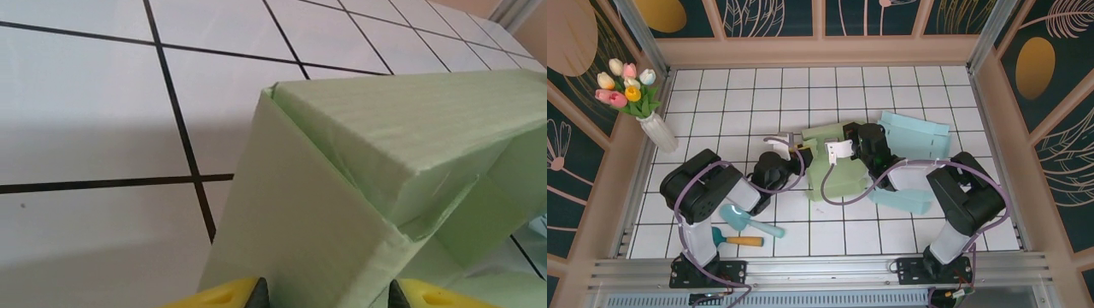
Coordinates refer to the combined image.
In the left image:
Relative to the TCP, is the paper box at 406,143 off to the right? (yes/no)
yes
